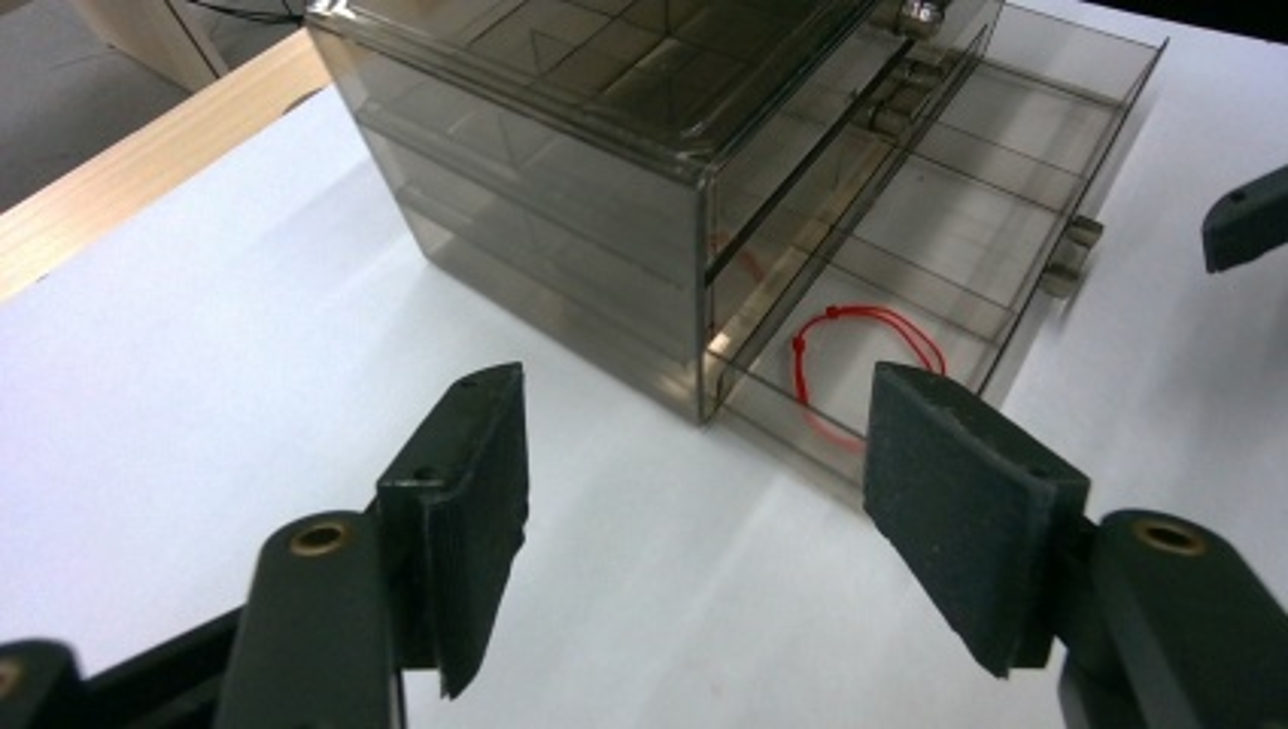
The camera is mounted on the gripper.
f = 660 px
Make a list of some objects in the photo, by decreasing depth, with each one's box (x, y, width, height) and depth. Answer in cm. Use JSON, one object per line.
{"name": "red string bracelet", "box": [790, 304, 158, 149], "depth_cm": 22.6}
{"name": "clear plastic drawer box", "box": [310, 0, 850, 480], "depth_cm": 13.6}

